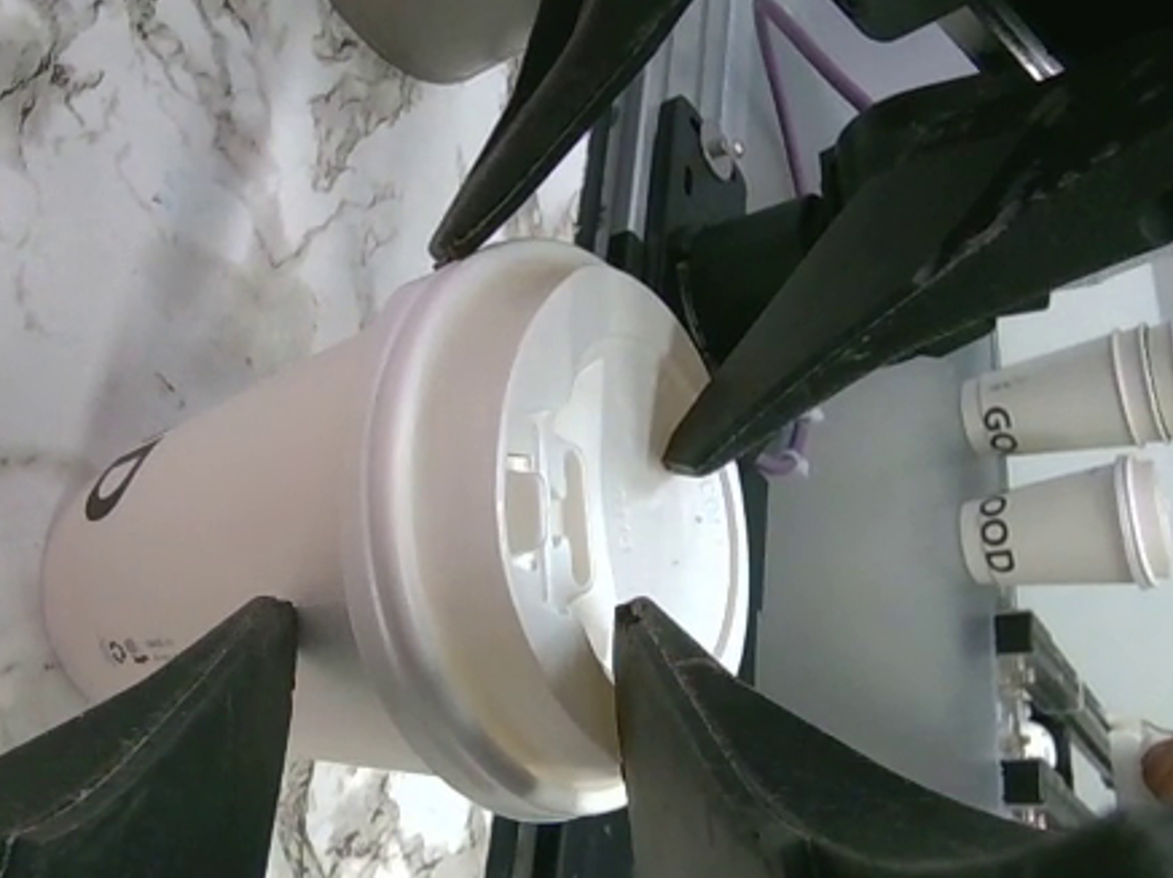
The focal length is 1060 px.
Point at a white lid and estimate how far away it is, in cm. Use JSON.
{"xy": [524, 511], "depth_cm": 13.9}
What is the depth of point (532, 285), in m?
0.153
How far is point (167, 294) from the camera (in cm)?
24.6
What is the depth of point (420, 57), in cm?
32.6
